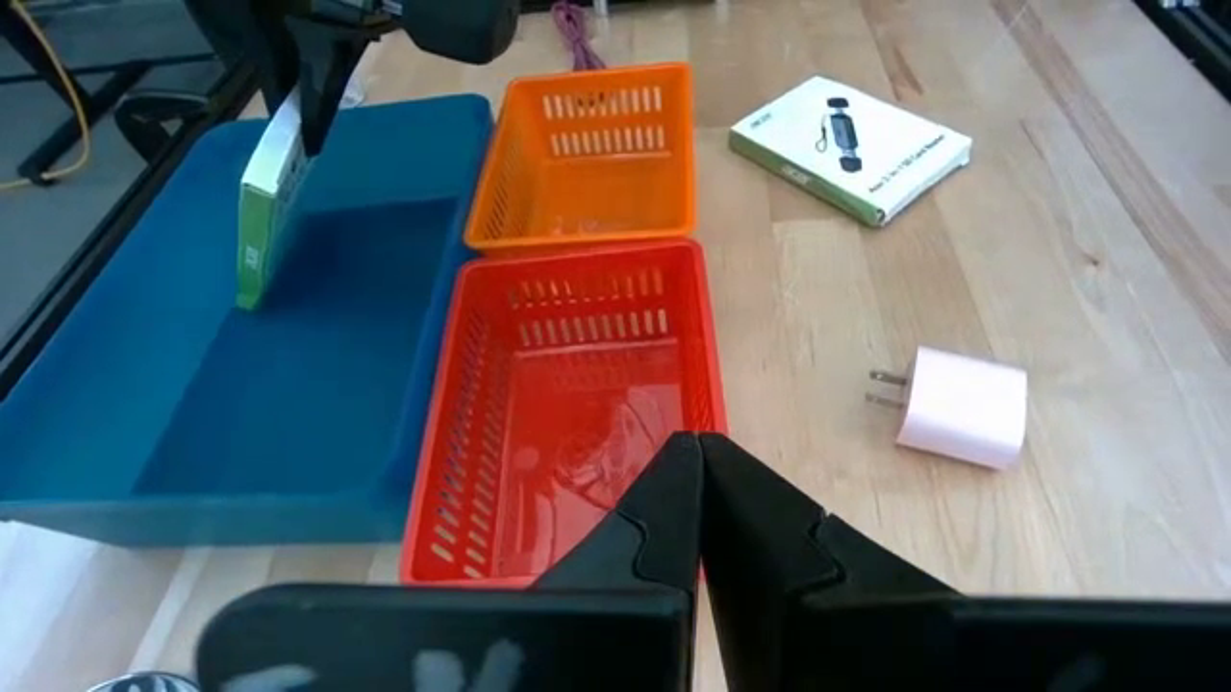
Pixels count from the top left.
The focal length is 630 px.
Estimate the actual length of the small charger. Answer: Looks like 6.3 centimetres.
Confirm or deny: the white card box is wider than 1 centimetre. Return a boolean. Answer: true
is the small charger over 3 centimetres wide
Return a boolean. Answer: true
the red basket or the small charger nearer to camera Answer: Closer: the small charger
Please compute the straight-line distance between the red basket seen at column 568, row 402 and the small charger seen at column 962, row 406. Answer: Best guess: 17.0 centimetres.
